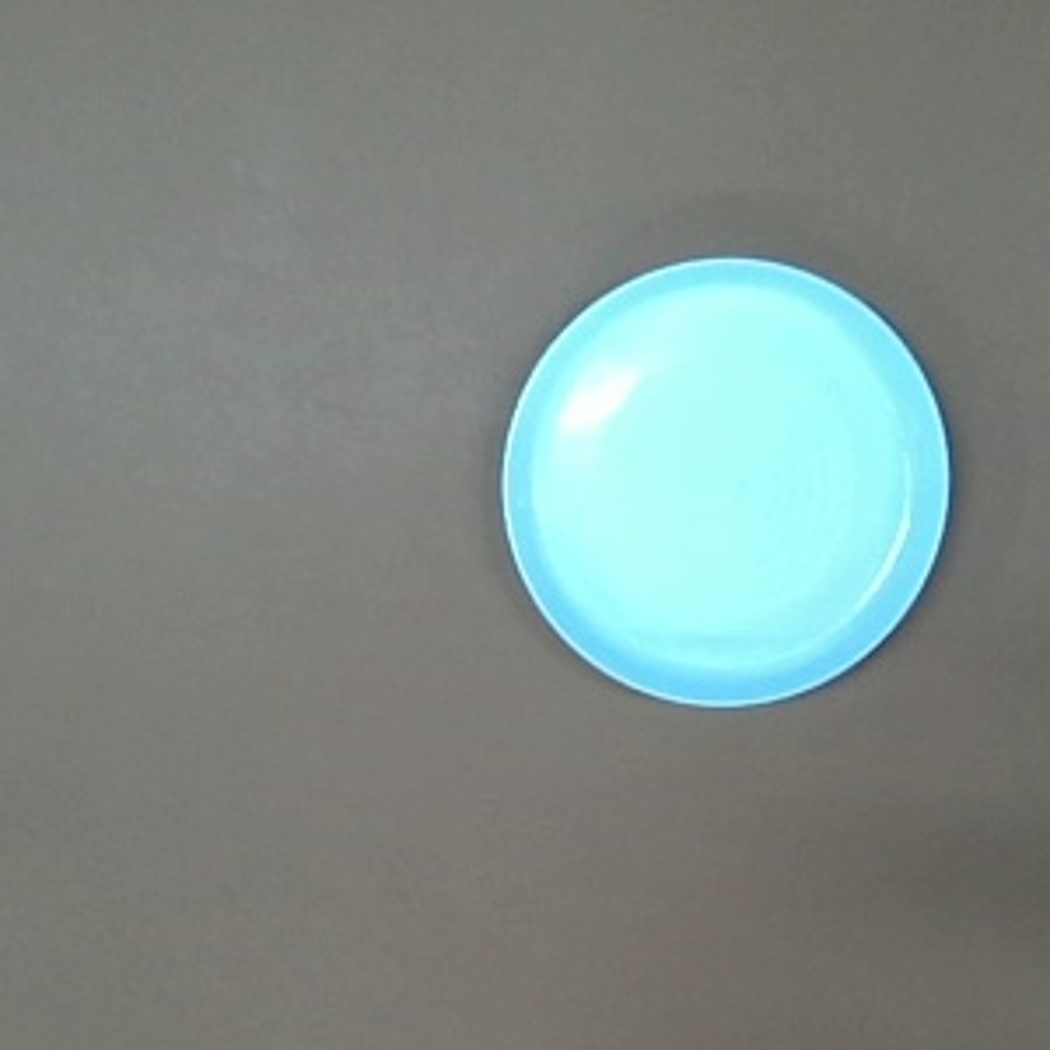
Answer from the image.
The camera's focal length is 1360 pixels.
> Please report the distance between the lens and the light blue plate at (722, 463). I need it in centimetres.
57.6 centimetres.
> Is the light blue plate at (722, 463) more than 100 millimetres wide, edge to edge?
Yep.
